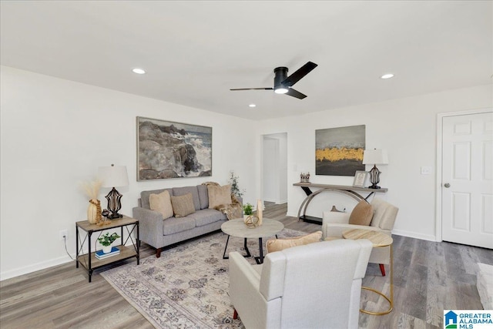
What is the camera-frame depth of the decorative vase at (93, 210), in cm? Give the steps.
Edges: (94, 199), (94, 224)
Actual span across the view ≈ 31.4 cm
Span in the image = 224 − 199 = 25 px
Focal length ≈ 230 px
Distance from the camera = focal length × actual span ÷ span in the image = 230 × 31.4 ÷ 25 = 288.9 cm
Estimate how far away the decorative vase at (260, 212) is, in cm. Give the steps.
Edges: (260, 199), (259, 225)
Actual span across the view ≈ 35.5 cm
Span in the image = √((260 − 259)² + (225 − 199)²) = 26 px
Distance from the camera = focal length × actual span ÷ span in the image = 230 × 35.5 ÷ 26 = 314.0 cm
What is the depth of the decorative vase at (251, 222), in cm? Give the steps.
Edges: (243, 221), (258, 221)
Actual span across the view ≈ 20.1 cm
Span in the image = 258 − 243 = 15 px
Distance from the camera = focal length × actual span ÷ span in the image = 230 × 20.1 ÷ 15 = 308.2 cm
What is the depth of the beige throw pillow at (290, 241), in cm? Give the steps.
Edges: (266, 247), (322, 235)
Actual span across the view ≈ 40.3 cm
Span in the image = √((322 − 266)² + (247 − 235)²) = 57 px
Distance from the camera = focal length × actual span ÷ span in the image = 230 × 40.3 ÷ 57 = 162.6 cm
